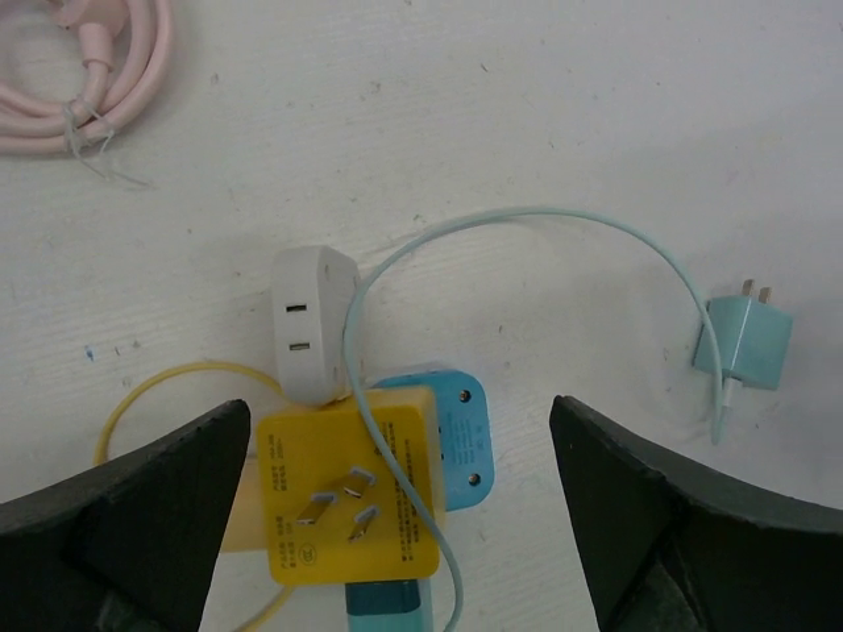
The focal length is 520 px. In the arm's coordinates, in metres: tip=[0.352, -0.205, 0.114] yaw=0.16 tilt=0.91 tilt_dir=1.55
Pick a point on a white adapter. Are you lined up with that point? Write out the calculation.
White adapter: at (314, 277)
Spot straight below the gripper: (383, 394)
Gap right in the picture ≈ -0.025 m
Gap up in the picture ≈ 0.039 m
Picture right, in the arm's axes = (cos(yaw), sin(yaw)) = (cos(0.16), sin(0.16)) = (0.987, 0.159)
Picture up, in the arm's axes = (-sin(yaw), cos(yaw)) = (-0.159, 0.987)
Move = gap right × picture right + gap up × picture up = -0.025 × (0.987, 0.159) + 0.039 × (-0.159, 0.987) = (-0.031, 0.035) m
Goal = tip + move = (0.352, -0.205) + (-0.031, 0.035) = (0.321, -0.170) m
Distance to move = √((-0.031)² + 0.035²) = 0.047 m
Lined up (within 0.02 m)? 0.047 ≥ 0.02, so no
